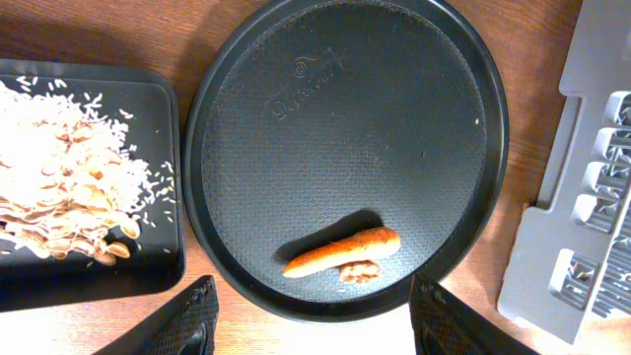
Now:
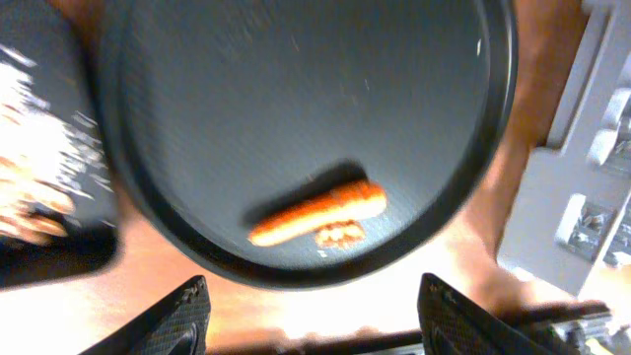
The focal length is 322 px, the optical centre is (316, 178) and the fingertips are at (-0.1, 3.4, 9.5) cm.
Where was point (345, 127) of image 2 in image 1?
[368, 182]
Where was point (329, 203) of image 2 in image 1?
[353, 245]
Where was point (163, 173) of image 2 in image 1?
[220, 212]
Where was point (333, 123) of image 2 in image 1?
[359, 179]
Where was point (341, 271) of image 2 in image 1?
[356, 307]
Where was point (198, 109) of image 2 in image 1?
[255, 162]
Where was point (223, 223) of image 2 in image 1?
[261, 257]
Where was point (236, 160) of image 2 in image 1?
[279, 205]
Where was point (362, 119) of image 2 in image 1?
[382, 177]
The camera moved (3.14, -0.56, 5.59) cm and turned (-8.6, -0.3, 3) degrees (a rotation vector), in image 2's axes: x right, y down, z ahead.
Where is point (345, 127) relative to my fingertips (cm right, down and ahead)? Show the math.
In image 1: (368, 182)
Lens distortion: small
Corrected for the turn = (368, 182) rotated by (8.6, 0.3, -3) degrees = (369, 131)
Shift in x = 369 - 345 = 24 px
Pixels from centre = 369 - 316 = 53 px
Depth = (focal length * move right - pixels from centre * move ahead) / shift = (322 * 3.14 - 53 * 5.59) / 24 = (1011.08 - 296.27) / 24 = 714.81 / 24 = 29.8 cm
Right of the camera = (x - centre x) * depth / focal length = (345 - 316) * 29.8 / 322 = 2.7 cm
Down from the camera = (y - centre y) * depth / focal length = (127 - 178) * 29.8 / 322 = -4.7 cm
From the fingertips = (right, down, depth) - fingertips = (2.7, -4.7, 29.8) - (-0.1, 3.4, 9.5) = (2.8, -8.1, 20.3) cm
Between the fingers? no
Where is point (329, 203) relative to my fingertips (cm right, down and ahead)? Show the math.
In image 1: (353, 245)
Lens distortion: small
Corrected for the turn = (353, 245) rotated by (8.6, 0.3, -3) degrees = (356, 194)
Shift in x = 356 - 329 = 27 px
Pixels from centre = 356 - 316 = 40 px
Depth = (focal length * move right - pixels from centre * move ahead) / shift = (322 * 3.14 - 40 * 5.59) / 27 = (1011.08 - 223.6) / 27 = 787.48 / 27 = 29.2 cm
Right of the camera = (x - centre x) * depth / focal length = (329 - 316) * 29.2 / 322 = 1.2 cm
Down from the camera = (y - centre y) * depth / focal length = (203 - 178) * 29.2 / 322 = 2.3 cm
From the fingertips = (right, down, depth) - fingertips = (1.2, 2.3, 29.2) - (-0.1, 3.4, 9.5) = (1.3, -1.1, 19.7) cm
Between the fingers? no
